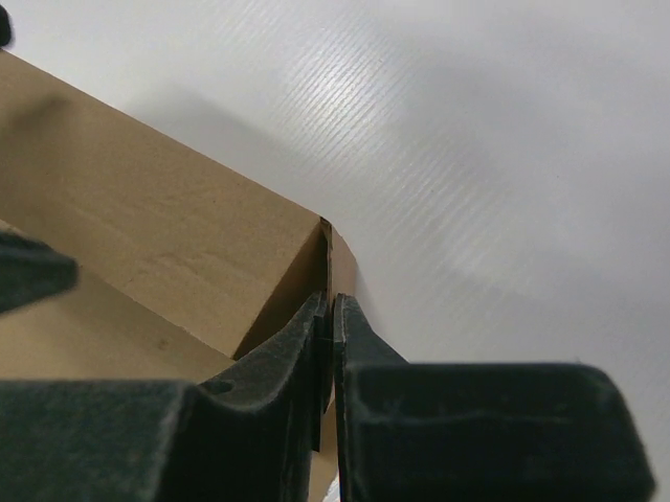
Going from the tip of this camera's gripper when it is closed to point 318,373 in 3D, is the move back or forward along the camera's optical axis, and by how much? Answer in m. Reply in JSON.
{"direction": "back", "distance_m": 0.037}

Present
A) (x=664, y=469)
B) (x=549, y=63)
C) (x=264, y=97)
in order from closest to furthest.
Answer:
(x=664, y=469), (x=549, y=63), (x=264, y=97)

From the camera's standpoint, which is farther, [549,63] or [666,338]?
[549,63]

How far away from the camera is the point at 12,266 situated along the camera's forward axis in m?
0.087

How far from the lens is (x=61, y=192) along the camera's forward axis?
0.457ft

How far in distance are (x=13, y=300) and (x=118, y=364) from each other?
5.88 inches

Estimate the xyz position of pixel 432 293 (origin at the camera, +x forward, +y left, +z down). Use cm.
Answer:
(21.7, -4.7, 2.0)

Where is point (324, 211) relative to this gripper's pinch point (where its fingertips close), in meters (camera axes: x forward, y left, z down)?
(0.085, 0.005, -0.038)

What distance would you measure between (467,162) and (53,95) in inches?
6.91

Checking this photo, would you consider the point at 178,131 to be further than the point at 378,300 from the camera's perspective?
Yes

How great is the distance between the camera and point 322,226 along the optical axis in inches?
5.37

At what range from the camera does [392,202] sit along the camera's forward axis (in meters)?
0.229

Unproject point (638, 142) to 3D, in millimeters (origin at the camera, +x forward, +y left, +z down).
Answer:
(212, -146, -52)

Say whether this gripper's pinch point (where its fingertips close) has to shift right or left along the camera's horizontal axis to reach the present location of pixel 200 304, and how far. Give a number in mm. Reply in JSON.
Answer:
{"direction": "left", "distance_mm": 37}

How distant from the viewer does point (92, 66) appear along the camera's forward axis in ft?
0.908

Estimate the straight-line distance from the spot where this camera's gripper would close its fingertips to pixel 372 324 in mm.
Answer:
75

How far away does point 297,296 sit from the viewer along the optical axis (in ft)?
0.464

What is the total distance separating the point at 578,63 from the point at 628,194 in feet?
0.235

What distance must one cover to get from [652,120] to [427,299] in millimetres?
139

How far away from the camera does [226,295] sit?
0.128 m

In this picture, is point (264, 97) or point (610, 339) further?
point (264, 97)

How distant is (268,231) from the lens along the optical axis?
0.133 meters

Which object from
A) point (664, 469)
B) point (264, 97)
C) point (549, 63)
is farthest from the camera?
point (264, 97)

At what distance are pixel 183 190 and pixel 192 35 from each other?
0.174m

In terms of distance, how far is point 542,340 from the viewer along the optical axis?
0.204 m

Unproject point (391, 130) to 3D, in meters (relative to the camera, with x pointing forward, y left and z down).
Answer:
(0.236, -0.029, -0.063)

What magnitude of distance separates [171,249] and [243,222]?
0.022 metres
